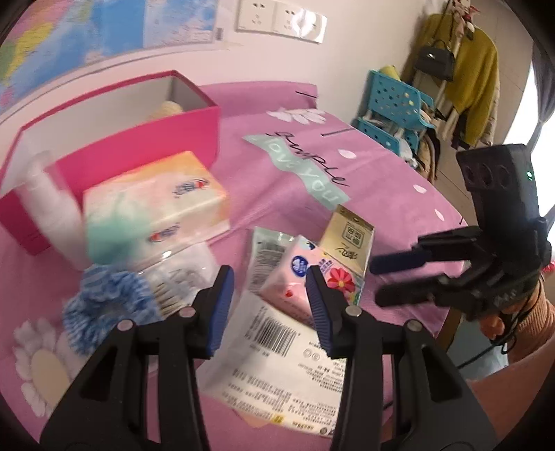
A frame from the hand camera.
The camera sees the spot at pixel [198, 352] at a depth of 6 cm.
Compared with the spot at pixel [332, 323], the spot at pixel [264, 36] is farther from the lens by 26 cm.
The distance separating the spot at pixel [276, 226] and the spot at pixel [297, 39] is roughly 46 cm.
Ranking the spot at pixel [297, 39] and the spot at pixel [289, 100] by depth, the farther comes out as the spot at pixel [289, 100].
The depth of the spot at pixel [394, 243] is 24 cm.
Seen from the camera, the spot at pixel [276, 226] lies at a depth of 22 cm.
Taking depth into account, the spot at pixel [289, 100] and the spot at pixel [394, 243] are 43 cm apart.
